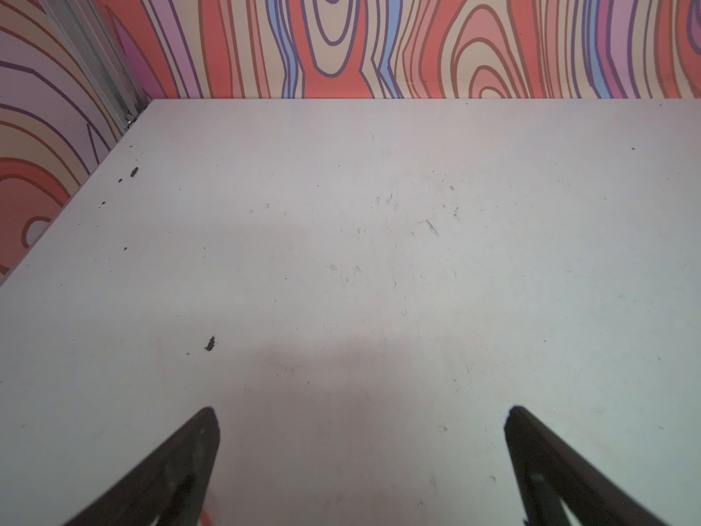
- Between pixel (516, 211) and pixel (40, 78), which is further from where the shot was taken?
- Pixel (40, 78).
- Measure pixel (40, 78) to pixel (298, 218), straight line.
- 0.277 m.
- Which has the larger depth value, pixel (298, 218) or pixel (146, 480)?
- Pixel (298, 218).
- If you measured from the camera, how much farther would pixel (164, 37) be than pixel (264, 159)?
- 0.057 m.
- Guess how far pixel (661, 252) is from the lens.
- 0.212 m.
- Pixel (146, 480) and pixel (164, 37): distance?
- 0.431 m.
